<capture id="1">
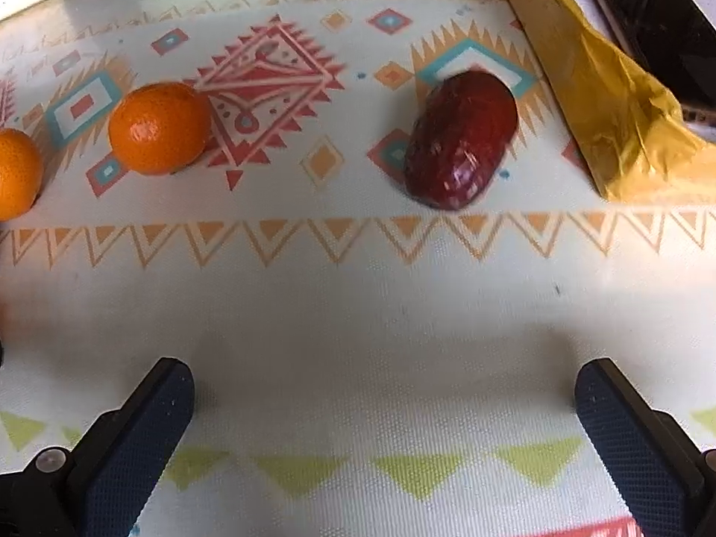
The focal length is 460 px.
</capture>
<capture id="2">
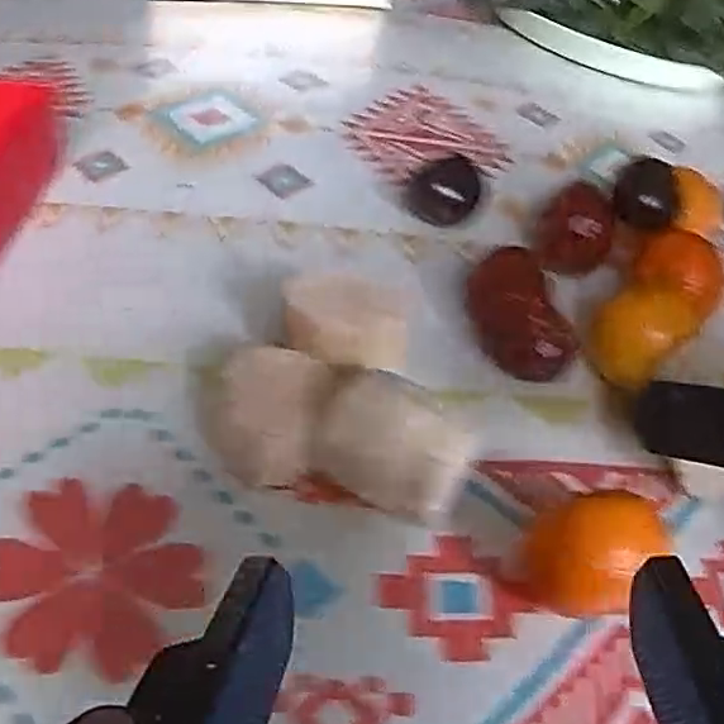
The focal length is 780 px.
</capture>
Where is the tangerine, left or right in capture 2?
Right

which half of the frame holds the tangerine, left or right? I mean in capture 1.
Left

